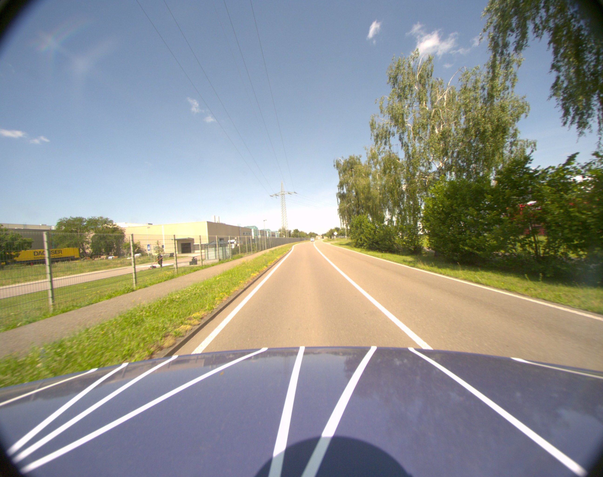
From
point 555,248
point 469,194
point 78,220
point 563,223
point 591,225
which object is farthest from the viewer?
point 78,220

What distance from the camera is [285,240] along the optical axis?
64377 mm

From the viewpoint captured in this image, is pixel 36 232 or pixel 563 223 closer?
pixel 563 223

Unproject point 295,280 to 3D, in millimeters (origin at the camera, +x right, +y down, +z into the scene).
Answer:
(-301, 1582, 8526)

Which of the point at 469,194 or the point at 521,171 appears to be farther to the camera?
the point at 469,194

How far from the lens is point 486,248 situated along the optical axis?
7.47 m

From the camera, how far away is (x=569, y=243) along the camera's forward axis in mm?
5675

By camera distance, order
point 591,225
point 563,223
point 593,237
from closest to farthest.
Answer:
point 591,225, point 593,237, point 563,223

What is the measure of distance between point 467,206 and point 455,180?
2.40 m

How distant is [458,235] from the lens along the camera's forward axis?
30.6 ft

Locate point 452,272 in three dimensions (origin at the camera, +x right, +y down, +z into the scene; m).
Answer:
(6.06, 1.28, 8.54)

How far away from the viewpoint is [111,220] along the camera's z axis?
6798 cm

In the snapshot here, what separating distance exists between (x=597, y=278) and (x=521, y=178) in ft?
11.0

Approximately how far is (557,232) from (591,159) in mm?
2370

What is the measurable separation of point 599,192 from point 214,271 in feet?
45.3

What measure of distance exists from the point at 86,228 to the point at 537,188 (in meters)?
90.3

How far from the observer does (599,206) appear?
185 inches

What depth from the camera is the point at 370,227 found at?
68.4ft

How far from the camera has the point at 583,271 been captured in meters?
5.97

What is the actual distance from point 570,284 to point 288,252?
19.8 meters

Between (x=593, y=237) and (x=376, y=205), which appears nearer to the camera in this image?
(x=593, y=237)

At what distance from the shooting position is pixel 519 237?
22.3 ft

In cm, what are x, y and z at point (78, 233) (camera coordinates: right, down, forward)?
(-6923, -217, 6552)
